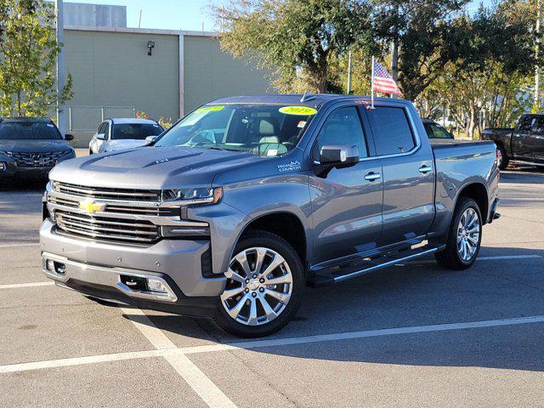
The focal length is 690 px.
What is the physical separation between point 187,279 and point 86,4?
4550cm

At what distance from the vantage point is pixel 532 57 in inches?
1022

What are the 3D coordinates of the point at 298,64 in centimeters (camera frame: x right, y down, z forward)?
(105, -549, 2705)

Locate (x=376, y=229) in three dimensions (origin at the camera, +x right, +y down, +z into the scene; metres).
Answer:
(1.00, 0.24, 6.57)

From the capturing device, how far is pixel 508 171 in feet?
79.8

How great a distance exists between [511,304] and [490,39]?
20.0 m

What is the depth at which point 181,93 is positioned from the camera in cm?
4309

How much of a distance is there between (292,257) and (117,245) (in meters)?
1.39

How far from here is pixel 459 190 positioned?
780 centimetres

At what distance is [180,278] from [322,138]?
78.8 inches

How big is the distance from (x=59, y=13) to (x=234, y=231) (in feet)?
67.1

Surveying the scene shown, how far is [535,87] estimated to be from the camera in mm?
32750

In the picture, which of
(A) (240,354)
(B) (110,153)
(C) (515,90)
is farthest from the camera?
(C) (515,90)

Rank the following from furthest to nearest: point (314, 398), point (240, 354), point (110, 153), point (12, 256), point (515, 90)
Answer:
point (515, 90), point (12, 256), point (110, 153), point (240, 354), point (314, 398)

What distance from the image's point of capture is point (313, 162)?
5918 millimetres

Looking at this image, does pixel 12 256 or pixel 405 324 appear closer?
pixel 405 324

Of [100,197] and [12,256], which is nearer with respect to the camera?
[100,197]

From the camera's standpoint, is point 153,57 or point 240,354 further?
point 153,57

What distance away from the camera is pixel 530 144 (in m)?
22.8

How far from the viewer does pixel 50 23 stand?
79.1 feet

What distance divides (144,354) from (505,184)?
16.3 m

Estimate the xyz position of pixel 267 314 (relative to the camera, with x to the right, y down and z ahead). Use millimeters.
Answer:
(-37, 876, 5477)

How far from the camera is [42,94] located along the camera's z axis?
943 inches
